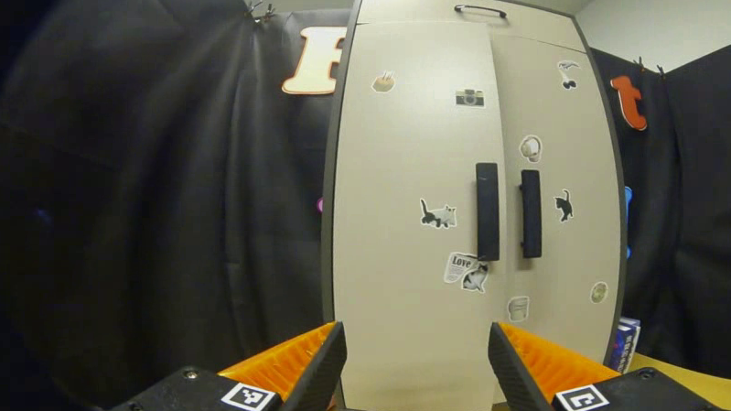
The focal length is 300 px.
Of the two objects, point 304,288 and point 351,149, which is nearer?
point 351,149

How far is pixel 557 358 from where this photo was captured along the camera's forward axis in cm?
8.4

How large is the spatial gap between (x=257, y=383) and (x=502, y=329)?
0.386ft

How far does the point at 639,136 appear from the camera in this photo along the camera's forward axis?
0.69m

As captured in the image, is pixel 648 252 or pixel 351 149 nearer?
pixel 351 149

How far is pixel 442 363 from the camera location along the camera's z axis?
296 mm

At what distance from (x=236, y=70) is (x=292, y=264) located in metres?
0.68

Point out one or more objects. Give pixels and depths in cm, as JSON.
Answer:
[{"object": "tall beige two-door shoe cabinet", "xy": [421, 249], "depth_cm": 31.9}]

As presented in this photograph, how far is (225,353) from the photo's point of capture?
59.4 centimetres

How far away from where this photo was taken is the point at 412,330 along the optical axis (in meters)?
0.31

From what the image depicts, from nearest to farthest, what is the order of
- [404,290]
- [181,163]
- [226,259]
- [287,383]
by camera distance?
1. [287,383]
2. [404,290]
3. [181,163]
4. [226,259]

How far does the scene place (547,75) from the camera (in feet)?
1.29

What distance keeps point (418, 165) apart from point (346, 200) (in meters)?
0.10

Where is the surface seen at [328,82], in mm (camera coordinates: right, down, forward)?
(-120, -403, 787)

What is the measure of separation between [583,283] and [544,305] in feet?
0.26

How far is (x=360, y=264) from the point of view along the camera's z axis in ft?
1.09

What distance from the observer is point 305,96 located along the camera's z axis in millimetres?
794

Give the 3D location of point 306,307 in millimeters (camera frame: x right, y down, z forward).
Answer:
(-173, 314, 754)
